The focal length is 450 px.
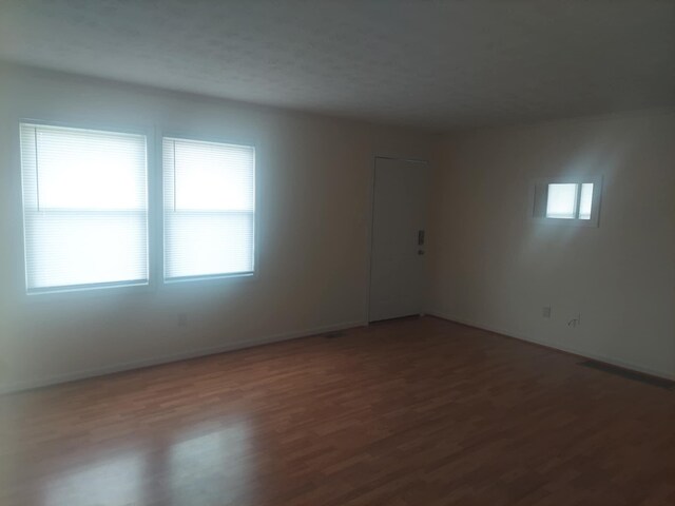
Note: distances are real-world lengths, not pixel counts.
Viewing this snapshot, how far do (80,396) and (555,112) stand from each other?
491cm

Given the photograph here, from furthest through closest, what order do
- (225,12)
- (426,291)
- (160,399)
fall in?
(426,291)
(160,399)
(225,12)

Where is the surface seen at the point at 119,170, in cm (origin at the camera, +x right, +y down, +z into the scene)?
(-185, -70, 385)

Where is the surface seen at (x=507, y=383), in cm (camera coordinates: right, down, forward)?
(149, 114, 396)

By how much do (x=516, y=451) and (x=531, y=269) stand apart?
109 inches

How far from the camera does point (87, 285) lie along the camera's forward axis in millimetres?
3799

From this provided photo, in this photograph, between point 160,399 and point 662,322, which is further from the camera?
point 662,322

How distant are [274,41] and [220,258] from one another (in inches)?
94.3

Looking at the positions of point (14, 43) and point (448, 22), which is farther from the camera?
point (14, 43)

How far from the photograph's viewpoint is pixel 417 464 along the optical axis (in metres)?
2.69

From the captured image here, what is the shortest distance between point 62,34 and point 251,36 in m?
1.14

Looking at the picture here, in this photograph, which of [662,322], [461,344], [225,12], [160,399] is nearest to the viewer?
[225,12]

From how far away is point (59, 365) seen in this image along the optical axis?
12.2 ft

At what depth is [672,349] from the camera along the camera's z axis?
4129 mm

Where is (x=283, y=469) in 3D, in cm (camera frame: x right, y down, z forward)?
(-31, 124, 260)

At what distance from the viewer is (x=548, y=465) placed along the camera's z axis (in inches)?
106

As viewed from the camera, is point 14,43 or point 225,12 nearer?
point 225,12

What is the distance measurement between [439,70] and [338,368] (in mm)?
2684

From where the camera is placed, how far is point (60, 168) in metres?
3.58

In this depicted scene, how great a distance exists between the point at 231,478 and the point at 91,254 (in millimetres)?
2294

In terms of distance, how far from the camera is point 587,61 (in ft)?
9.52

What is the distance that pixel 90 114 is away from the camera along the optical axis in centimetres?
368

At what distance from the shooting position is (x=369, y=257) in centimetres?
566
